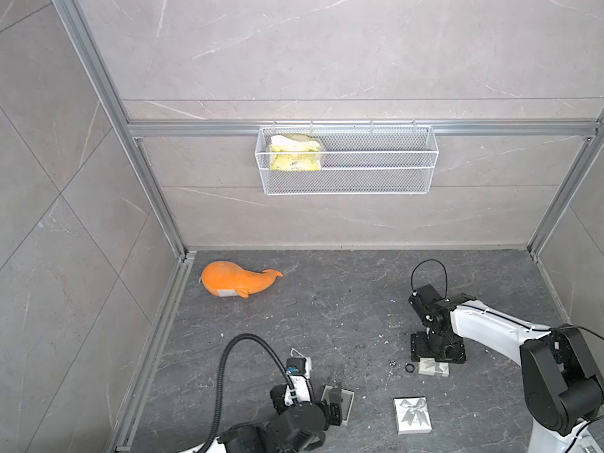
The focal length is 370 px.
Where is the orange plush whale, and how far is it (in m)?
(226, 279), 1.056 m
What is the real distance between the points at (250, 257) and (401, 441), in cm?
71.7
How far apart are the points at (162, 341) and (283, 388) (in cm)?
48.2
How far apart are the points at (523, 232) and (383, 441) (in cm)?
82.7
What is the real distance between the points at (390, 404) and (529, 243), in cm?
76.0
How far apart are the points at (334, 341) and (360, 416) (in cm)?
20.8
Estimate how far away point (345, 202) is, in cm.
111.6
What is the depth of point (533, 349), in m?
0.511
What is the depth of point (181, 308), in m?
1.086
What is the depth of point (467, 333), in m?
0.670
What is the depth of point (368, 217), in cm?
117.7
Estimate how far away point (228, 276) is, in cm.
105.8
